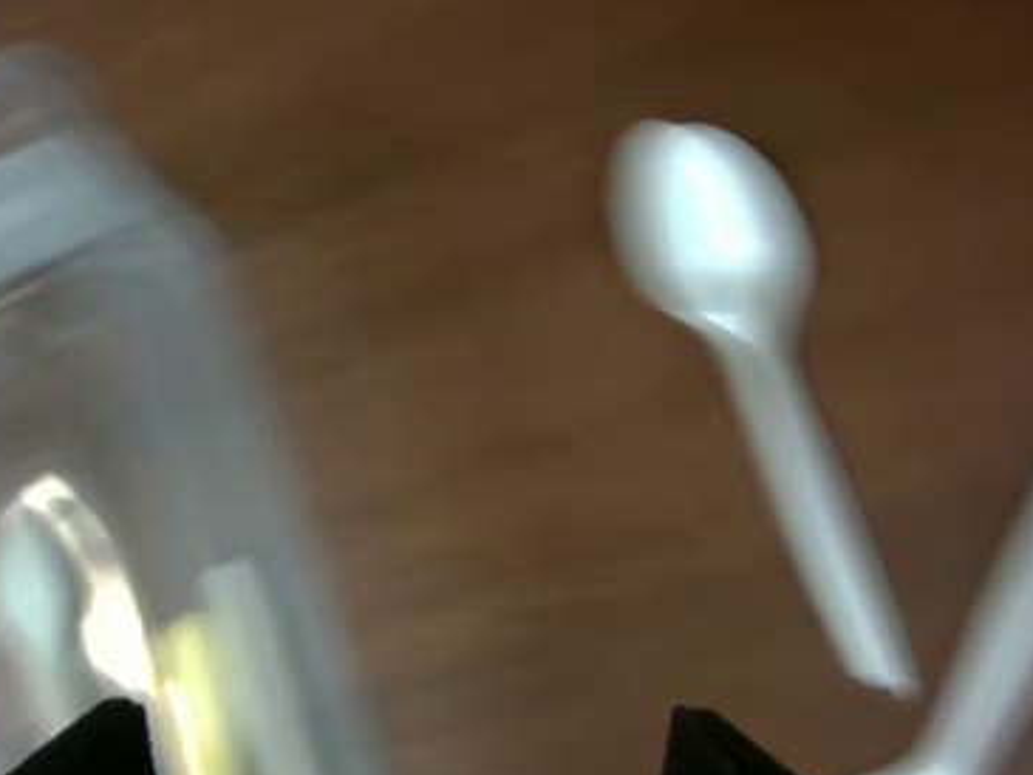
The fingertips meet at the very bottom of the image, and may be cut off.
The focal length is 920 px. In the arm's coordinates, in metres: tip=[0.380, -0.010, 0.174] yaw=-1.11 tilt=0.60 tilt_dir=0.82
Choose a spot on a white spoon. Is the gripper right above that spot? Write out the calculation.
White spoon: pixel (711, 233)
Going straight down, the gripper lands at: (554, 602)
Offset right in the image: about 0.048 m
Offset up in the image: about 0.108 m
Image right, in the arm's axes = (cos(yaw), sin(yaw)) = (cos(-1.11), sin(-1.11)) = (0.445, -0.896)
Image up, in the arm's axes = (-sin(yaw), cos(yaw)) = (0.896, 0.445)
Move = offset right * image right + offset up * image up = 0.048 * (0.445, -0.896) + 0.108 * (0.896, 0.445) = (0.118, 0.005) m
New position = tip + move = (0.380, -0.010) + (0.118, 0.005) = (0.498, -0.005) m
Length of the move = sqrt(0.118^2 + 0.005^2) = 0.118 m
Lined up (within 0.02 m)? 0.118 >= 0.02, so no
